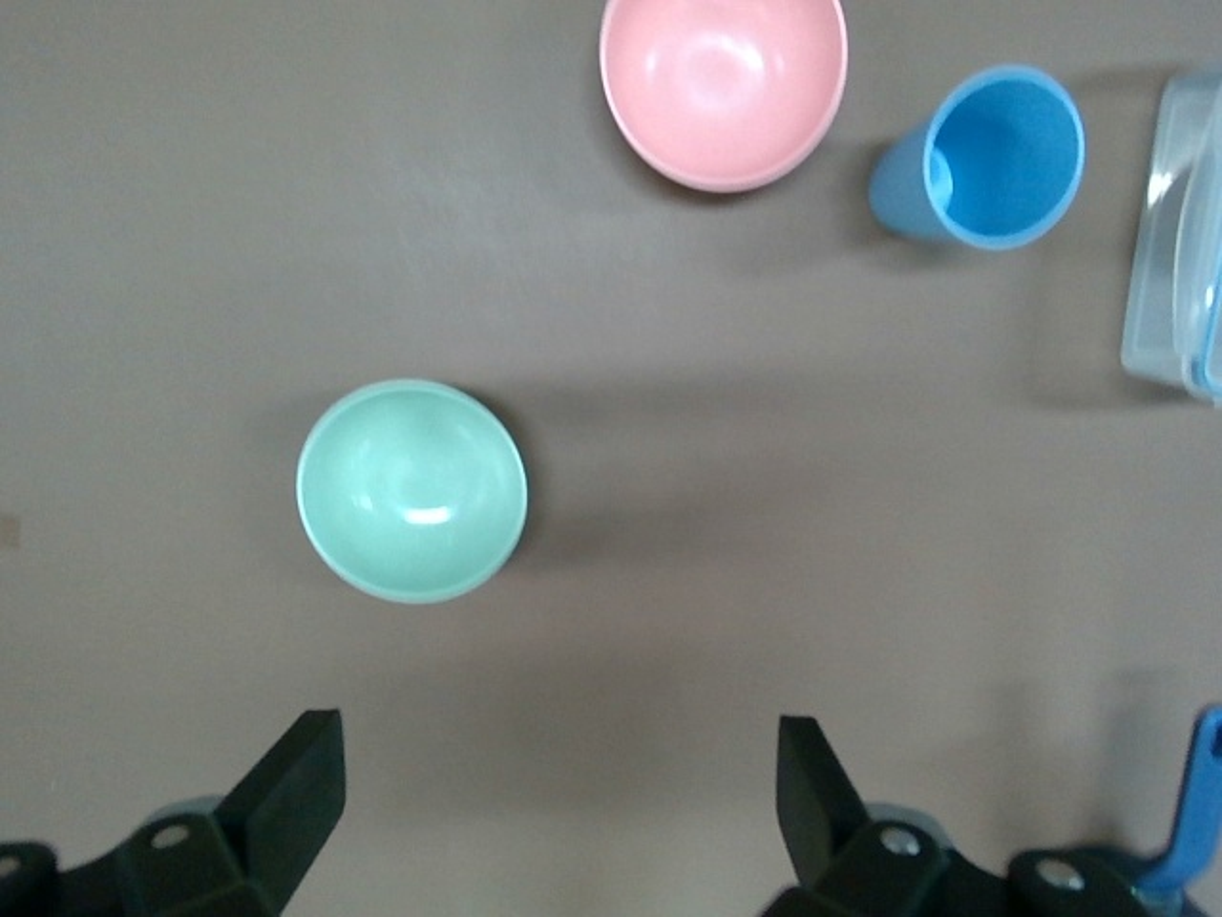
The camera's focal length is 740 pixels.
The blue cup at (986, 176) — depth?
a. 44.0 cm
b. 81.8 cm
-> a. 44.0 cm
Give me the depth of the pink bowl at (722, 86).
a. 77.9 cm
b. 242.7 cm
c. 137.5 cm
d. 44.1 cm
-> d. 44.1 cm
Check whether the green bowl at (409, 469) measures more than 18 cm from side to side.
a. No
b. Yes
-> a. No
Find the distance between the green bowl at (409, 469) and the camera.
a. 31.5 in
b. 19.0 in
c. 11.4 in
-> b. 19.0 in
